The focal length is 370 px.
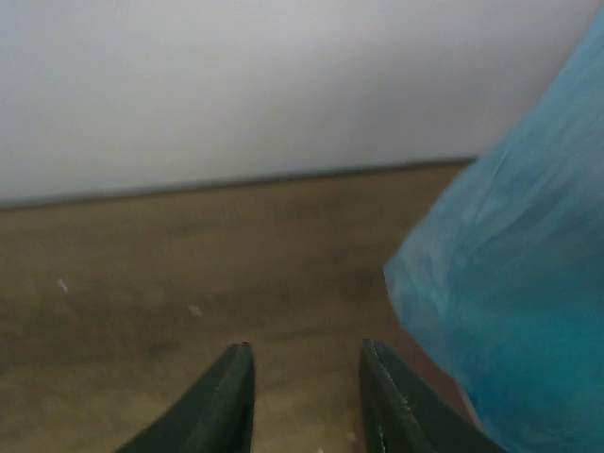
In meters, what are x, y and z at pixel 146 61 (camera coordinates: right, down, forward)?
(-0.217, -0.229, 0.501)

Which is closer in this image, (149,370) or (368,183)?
(149,370)

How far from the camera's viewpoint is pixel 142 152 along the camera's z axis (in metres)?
0.599

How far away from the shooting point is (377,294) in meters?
0.544

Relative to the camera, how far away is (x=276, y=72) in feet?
1.847

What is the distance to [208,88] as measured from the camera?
21.75 inches

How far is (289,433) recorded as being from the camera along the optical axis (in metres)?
0.407

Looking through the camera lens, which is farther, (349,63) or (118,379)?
(349,63)

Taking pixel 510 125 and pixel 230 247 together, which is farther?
pixel 510 125

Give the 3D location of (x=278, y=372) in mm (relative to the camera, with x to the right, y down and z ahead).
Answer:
(-33, 174, 451)

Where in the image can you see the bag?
(520, 311)

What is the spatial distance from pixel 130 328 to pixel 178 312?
6.1 cm

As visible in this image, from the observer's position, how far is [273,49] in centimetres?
53.7

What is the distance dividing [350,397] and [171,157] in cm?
46.5

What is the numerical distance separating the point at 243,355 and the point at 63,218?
613 millimetres

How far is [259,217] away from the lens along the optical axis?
62.3 centimetres

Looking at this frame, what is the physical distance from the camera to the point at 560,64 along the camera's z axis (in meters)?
0.710

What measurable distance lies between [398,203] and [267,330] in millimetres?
348
